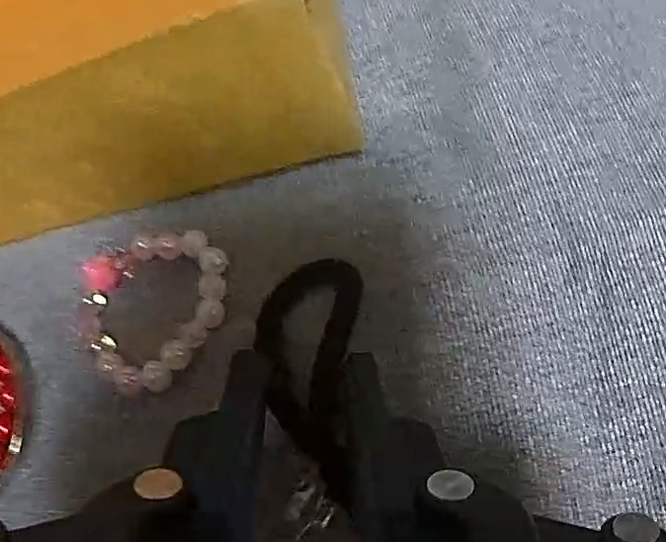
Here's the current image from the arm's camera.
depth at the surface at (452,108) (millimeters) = 167
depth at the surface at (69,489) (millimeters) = 147
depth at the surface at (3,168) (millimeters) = 149
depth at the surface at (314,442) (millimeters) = 137
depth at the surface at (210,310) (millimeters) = 157
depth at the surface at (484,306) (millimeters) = 143
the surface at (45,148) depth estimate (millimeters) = 144
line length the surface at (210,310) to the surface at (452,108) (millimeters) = 88
